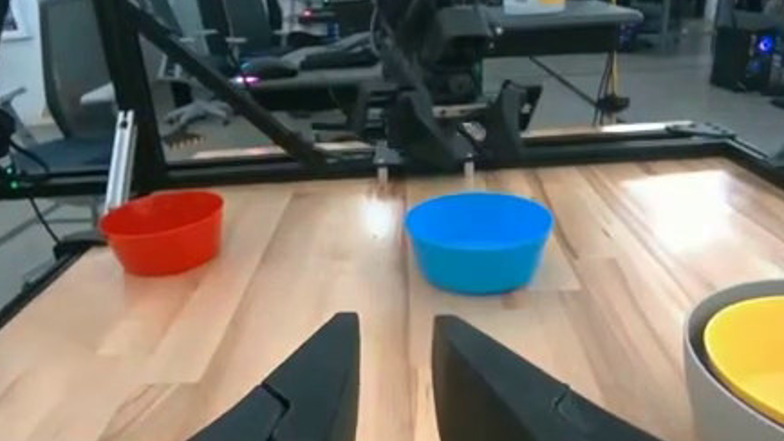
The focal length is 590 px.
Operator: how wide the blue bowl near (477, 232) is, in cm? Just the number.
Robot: 9.9
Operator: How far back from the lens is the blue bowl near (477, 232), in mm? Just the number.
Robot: 524
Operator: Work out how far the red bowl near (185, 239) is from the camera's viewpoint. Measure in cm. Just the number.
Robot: 53.1
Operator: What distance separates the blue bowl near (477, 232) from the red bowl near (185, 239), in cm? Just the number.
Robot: 26.4
